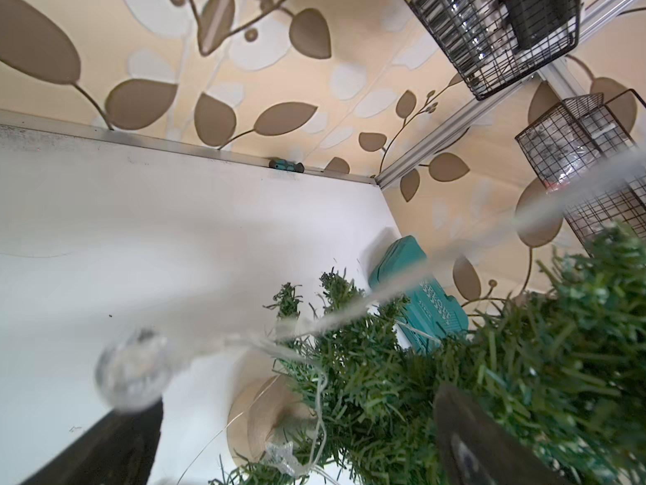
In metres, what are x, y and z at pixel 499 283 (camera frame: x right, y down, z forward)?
(0.408, 0.089, 0.690)

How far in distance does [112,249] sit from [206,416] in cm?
20.2

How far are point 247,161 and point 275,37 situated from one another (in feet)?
0.666

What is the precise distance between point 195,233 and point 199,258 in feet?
0.112

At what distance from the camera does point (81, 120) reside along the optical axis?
1.094ft

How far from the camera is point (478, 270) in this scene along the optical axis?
717 mm

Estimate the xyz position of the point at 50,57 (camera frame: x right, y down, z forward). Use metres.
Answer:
(-0.288, -0.183, 0.266)

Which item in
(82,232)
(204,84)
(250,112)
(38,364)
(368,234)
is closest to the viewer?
(38,364)

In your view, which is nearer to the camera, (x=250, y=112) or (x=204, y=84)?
(x=204, y=84)

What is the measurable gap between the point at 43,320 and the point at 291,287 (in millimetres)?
235

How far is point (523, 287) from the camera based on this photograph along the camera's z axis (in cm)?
65.9

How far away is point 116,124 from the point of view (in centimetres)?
35.9

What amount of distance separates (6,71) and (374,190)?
2.281 ft

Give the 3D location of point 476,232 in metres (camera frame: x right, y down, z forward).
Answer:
(0.371, -0.024, 0.715)

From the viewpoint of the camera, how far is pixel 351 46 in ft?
1.342

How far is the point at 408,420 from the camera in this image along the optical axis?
0.172 m

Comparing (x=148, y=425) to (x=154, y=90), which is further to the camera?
(x=154, y=90)

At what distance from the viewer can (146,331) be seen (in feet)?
0.909

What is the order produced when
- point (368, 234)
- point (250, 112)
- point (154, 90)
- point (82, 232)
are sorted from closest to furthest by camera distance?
point (82, 232), point (154, 90), point (250, 112), point (368, 234)

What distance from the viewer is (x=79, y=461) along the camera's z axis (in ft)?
0.191

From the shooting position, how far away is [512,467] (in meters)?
0.066

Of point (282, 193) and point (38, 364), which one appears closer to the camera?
point (38, 364)

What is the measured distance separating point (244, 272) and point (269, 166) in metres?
0.232
